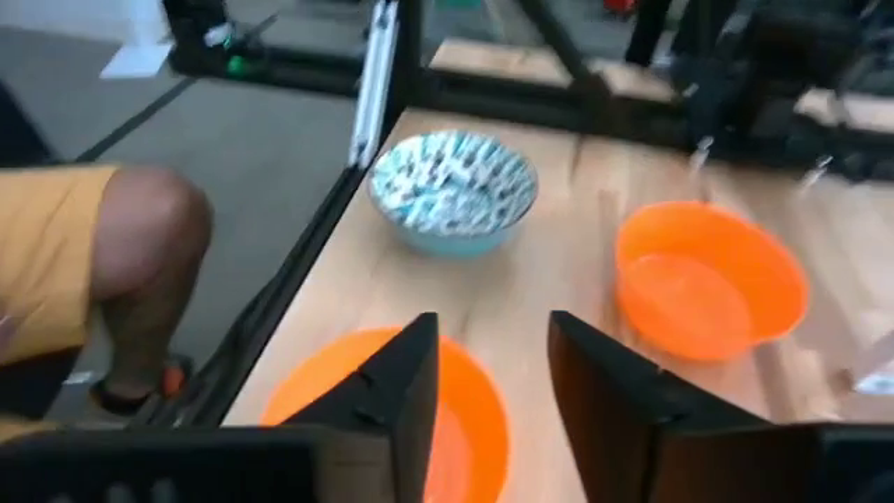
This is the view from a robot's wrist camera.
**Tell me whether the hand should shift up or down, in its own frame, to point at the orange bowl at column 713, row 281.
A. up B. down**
B

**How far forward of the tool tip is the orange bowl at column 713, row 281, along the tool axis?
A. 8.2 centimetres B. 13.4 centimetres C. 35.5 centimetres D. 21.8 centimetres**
D

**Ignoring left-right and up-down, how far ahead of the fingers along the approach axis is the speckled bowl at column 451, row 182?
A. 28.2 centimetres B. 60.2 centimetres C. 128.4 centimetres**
A

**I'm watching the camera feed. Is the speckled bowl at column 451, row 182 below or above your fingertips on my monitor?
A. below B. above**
B

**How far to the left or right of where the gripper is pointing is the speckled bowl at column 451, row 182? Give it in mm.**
left by 13 millimetres

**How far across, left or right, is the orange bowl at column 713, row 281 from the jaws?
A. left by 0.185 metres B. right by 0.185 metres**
B

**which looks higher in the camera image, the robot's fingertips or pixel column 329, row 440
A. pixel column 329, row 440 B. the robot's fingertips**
B

